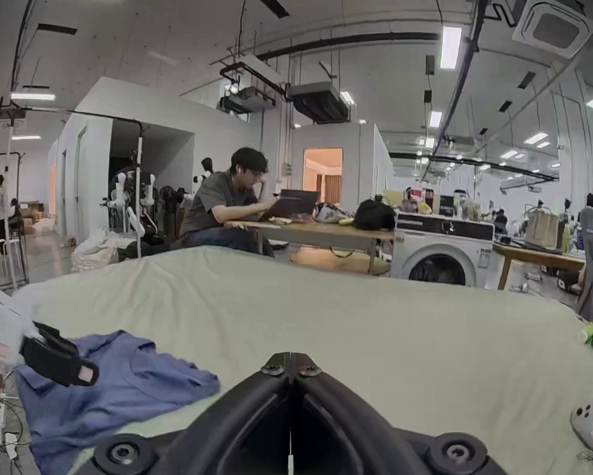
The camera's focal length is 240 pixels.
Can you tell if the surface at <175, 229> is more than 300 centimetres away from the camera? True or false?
true
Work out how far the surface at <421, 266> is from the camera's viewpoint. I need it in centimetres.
127.3
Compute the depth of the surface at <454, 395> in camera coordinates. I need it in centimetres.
29.8
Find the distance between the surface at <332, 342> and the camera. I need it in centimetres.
49.0
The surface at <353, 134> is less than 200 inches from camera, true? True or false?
false
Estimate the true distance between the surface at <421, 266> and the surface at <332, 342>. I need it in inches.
40.0
